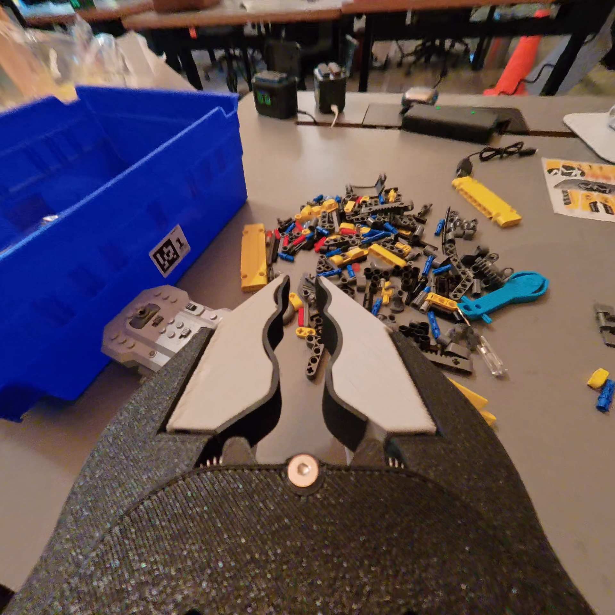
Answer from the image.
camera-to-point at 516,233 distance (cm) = 26.1
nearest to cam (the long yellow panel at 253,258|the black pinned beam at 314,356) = black pinned beam
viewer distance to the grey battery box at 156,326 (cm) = 17.2
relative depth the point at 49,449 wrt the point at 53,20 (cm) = -131.7
